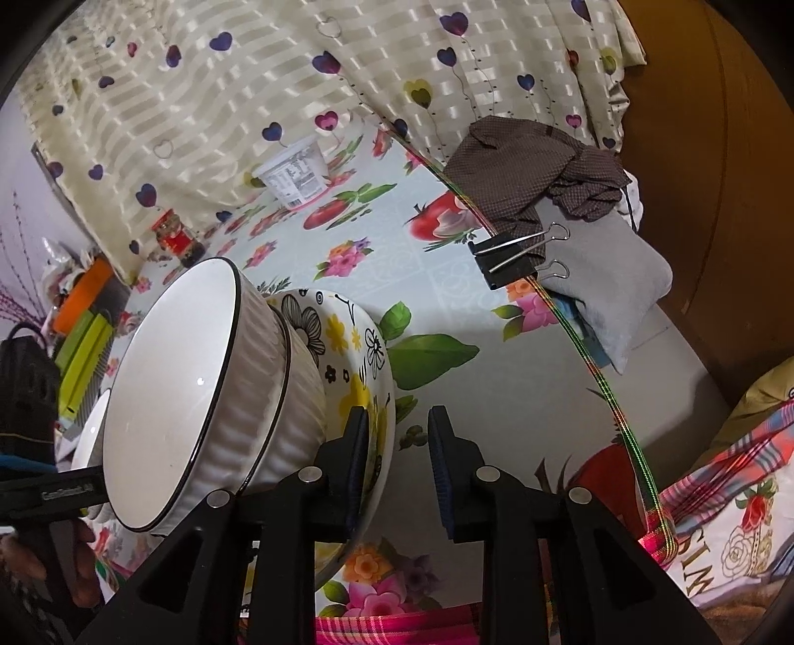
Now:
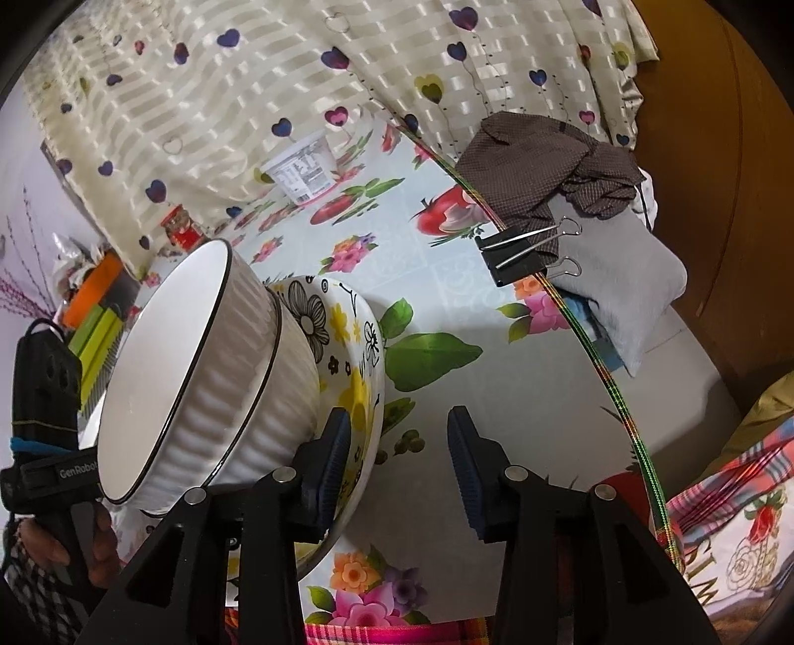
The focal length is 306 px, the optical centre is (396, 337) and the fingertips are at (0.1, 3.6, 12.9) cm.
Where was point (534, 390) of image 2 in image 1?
[529, 384]
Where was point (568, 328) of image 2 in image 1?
[556, 324]
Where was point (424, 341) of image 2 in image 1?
[423, 342]
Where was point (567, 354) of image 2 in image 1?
[558, 351]
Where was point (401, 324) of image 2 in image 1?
[400, 326]
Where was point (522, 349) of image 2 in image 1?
[516, 346]
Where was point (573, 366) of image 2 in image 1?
[564, 362]
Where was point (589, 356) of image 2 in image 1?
[578, 351]
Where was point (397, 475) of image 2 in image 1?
[407, 469]
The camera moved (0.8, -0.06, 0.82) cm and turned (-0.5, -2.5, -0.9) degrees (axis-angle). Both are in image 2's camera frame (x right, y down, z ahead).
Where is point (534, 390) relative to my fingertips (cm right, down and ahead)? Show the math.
In image 1: (529, 384)
Lens distortion: small
Corrected for the turn = (529, 384) rotated by (0.5, 2.5, 0.9) degrees = (544, 384)
Disparity in x = 544 − 534 = 10 px
Pixels from centre = 544 − 396 = 148 px
Depth = (focal length × move right − pixels from centre × move ahead) ÷ disparity = (306 × 0.8 − 148 × 0.82) ÷ 10 = (244.8 − 121.36) ÷ 10 = 123.44 ÷ 10 = 12.3 cm
Right of the camera ≈ 6.1 cm
Down from the camera ≈ 2.4 cm
Offset = (right, down, depth) − fingertips = (6.1, 2.4, 12.3) − (0.1, 3.6, 12.9) = (6.0, -1.2, -0.6) cm
Would the fingertips close on that exact spot? no
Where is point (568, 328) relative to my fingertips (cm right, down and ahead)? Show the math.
In image 1: (556, 324)
Lens distortion: too large to triangulate
Depth by eye ≈ 12.4 cm
Right of the camera ≈ 7.9 cm
Down from the camera ≈ -0.4 cm
Offset = (right, down, depth) − fingertips = (7.9, -0.4, 12.4) − (0.1, 3.6, 12.9) = (7.8, -4.0, -0.5) cm
Would the fingertips close on that exact spot? no
